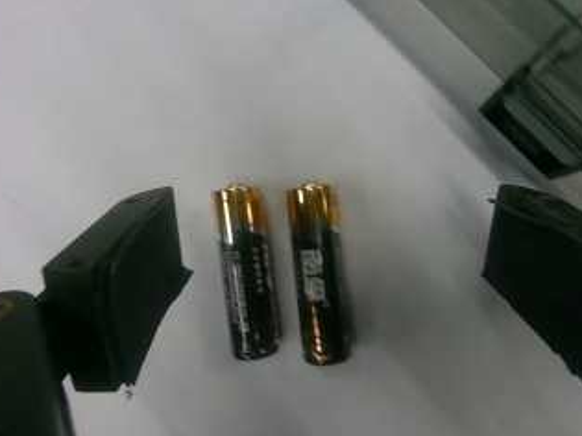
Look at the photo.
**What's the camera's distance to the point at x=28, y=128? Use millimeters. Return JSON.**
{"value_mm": 141}

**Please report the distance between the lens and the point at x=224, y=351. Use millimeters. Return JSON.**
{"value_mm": 128}

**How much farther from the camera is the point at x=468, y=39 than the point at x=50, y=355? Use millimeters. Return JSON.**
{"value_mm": 44}

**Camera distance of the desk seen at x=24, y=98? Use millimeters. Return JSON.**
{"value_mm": 141}

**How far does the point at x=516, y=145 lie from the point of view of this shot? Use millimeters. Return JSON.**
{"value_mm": 103}

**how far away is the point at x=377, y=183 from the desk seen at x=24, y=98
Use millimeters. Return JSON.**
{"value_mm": 124}

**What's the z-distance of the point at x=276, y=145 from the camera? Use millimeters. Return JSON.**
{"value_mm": 122}

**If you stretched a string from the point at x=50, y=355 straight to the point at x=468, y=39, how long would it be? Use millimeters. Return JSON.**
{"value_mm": 114}

